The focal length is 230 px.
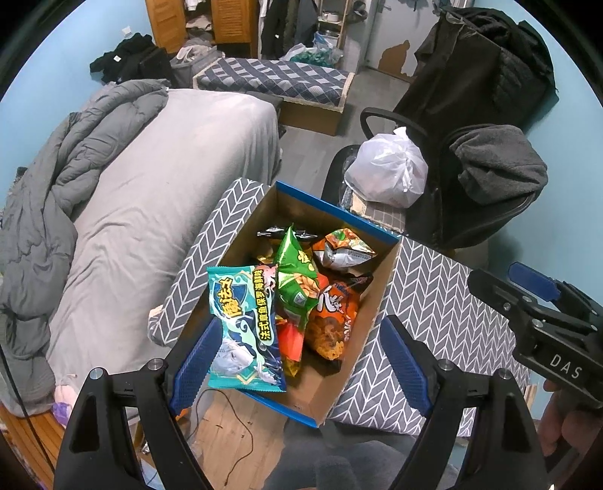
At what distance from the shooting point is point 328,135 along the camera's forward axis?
4.973ft

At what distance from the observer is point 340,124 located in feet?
5.162

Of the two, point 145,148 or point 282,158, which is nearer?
point 145,148

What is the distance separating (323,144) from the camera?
1478mm

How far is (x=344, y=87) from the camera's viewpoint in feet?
3.907

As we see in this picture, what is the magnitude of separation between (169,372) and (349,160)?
0.828 metres

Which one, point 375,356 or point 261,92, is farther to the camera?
point 261,92

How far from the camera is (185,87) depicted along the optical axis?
1.335 meters

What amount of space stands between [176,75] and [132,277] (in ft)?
5.525

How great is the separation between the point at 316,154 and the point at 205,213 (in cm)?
93.2

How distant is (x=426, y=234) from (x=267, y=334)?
68.6cm

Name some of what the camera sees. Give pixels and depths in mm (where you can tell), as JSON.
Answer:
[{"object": "grey sheet", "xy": [170, 189], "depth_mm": 764}, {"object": "green crisp bag", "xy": [298, 275], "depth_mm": 281}, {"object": "rumpled grey quilt", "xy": [49, 196]}, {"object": "orange snack bag", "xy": [332, 313], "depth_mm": 325}]

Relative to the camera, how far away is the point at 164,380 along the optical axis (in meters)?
0.071

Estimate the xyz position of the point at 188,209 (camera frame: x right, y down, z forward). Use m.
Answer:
(-0.399, -0.155, 0.750)

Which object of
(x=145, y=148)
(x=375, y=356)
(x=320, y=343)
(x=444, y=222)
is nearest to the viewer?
(x=320, y=343)

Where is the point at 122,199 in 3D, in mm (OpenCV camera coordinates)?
(-745, -222, 740)

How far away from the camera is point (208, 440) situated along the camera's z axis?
803 millimetres

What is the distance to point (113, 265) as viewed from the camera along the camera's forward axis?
64.5cm
